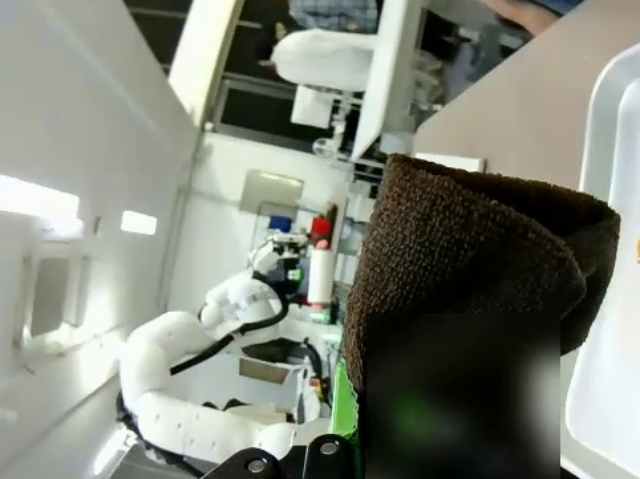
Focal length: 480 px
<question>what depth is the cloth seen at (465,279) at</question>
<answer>0.11 metres</answer>
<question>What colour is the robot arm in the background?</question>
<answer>White with black parts</answer>
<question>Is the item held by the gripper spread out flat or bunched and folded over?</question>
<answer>It is bunched and folded over.</answer>
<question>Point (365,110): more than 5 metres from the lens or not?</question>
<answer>No</answer>
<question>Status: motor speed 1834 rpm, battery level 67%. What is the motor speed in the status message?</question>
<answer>1834 rpm</answer>
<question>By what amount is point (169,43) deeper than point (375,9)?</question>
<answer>1.89 metres</answer>
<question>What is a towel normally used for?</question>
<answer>It is normally used for drying or wiping things.</answer>
